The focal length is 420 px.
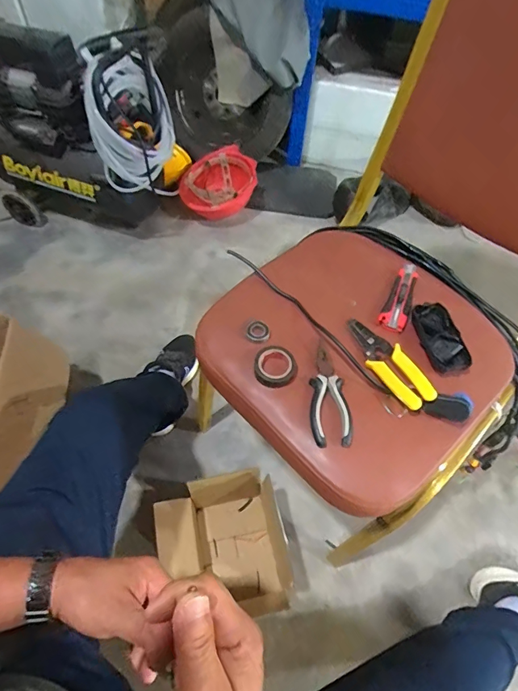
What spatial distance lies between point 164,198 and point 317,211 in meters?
0.651

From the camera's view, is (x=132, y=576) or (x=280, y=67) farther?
(x=280, y=67)

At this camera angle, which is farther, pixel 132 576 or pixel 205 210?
pixel 205 210

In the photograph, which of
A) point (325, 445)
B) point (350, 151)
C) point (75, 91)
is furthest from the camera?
point (350, 151)

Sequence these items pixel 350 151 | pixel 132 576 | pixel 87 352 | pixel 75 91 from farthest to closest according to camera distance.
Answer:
pixel 350 151 → pixel 87 352 → pixel 75 91 → pixel 132 576

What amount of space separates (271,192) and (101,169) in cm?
55.4

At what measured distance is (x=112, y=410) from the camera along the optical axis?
0.593 m

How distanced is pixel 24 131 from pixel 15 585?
113.5 cm

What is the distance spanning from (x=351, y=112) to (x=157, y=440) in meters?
1.198

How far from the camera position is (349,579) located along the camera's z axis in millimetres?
841

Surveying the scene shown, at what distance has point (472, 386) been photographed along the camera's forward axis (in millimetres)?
575

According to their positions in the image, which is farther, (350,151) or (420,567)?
(350,151)

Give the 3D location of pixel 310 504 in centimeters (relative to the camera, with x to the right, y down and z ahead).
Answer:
(11.0, 34.0, 89.7)

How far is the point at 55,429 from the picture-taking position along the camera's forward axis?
55.3 cm

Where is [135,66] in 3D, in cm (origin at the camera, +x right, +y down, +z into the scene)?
(-29.0, -65.5, 98.5)

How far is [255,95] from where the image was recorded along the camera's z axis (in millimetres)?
1344

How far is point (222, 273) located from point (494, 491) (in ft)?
2.909

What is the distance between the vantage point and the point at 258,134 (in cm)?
138.0

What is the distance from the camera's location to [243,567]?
2.747 ft

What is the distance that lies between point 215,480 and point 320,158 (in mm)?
1197

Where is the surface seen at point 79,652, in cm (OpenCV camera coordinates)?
(-19.0, 32.6, 44.6)

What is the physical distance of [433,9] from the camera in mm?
562

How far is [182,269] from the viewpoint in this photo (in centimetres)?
127.1
